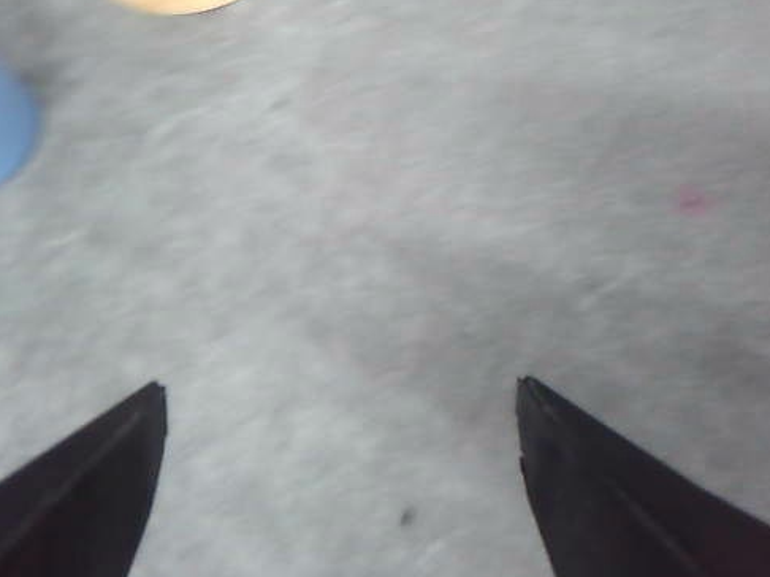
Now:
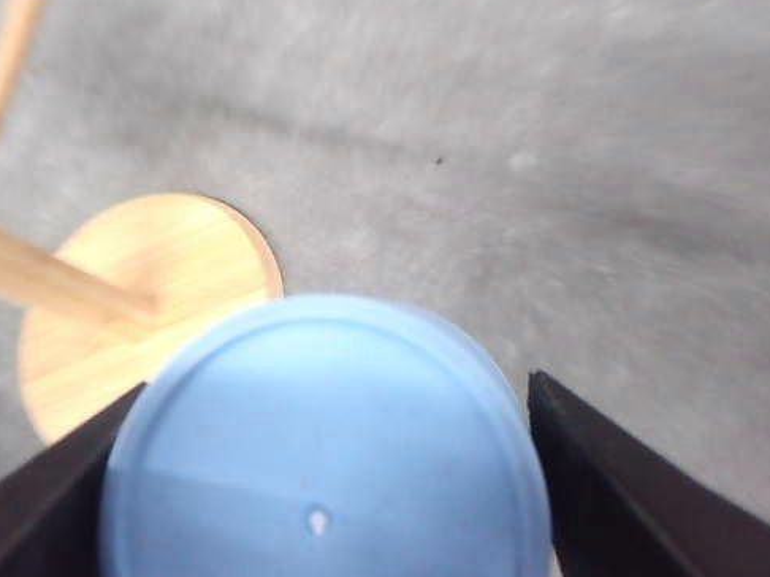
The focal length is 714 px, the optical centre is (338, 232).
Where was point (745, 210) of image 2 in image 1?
out of view
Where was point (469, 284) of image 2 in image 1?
out of view
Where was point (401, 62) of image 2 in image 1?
out of view
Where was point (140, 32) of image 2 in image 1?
out of view
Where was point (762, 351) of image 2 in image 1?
out of view
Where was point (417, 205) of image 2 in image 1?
out of view
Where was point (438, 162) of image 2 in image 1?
out of view
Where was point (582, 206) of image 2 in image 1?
out of view
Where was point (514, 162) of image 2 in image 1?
out of view
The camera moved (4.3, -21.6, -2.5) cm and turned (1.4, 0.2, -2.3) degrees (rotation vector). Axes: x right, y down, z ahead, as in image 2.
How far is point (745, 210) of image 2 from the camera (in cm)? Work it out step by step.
Same point in image 1: out of view, so can't triangulate
Depth by eye ~ 30.4 cm
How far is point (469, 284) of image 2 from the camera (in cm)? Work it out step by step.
Same point in image 1: out of view, so can't triangulate
Depth by eye ~ 33.1 cm
